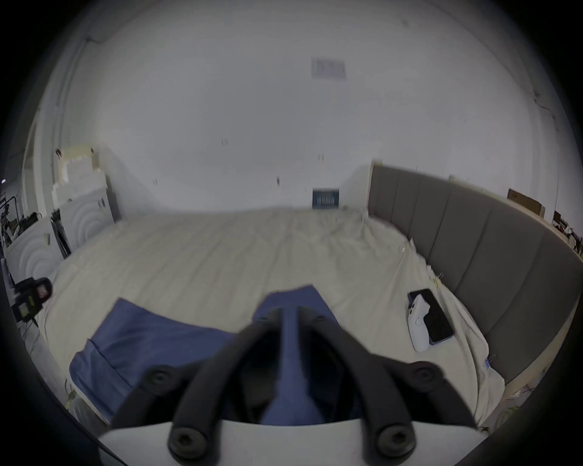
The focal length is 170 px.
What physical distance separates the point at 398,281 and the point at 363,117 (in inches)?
39.54

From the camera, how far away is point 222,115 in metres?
0.878

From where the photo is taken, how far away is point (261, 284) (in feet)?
1.495

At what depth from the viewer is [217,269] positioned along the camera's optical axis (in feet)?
1.665

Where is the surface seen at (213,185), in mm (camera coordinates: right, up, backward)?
(-529, 328, -1070)

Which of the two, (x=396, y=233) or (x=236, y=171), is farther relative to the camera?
(x=236, y=171)

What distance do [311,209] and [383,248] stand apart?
55.5cm

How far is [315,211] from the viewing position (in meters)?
1.003

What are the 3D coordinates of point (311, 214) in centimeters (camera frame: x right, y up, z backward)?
(10.8, 10.4, -95.8)

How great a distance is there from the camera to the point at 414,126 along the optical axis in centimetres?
87.2

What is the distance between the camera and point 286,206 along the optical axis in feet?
3.737

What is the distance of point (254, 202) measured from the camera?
1.126 m

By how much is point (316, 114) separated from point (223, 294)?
1063 mm

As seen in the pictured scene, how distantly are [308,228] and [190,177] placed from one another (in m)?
0.907

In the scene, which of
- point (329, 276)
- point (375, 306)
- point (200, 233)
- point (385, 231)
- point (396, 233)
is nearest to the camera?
point (375, 306)

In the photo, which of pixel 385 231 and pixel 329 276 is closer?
pixel 329 276

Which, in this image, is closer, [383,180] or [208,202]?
[383,180]

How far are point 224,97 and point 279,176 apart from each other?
0.659 m

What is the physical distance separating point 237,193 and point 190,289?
802mm

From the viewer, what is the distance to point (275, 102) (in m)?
0.859

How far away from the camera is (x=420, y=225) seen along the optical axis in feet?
1.656

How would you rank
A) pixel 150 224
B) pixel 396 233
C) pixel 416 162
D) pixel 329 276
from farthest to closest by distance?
pixel 416 162 > pixel 150 224 > pixel 396 233 > pixel 329 276

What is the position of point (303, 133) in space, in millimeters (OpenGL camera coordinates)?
(72, 610, -943)
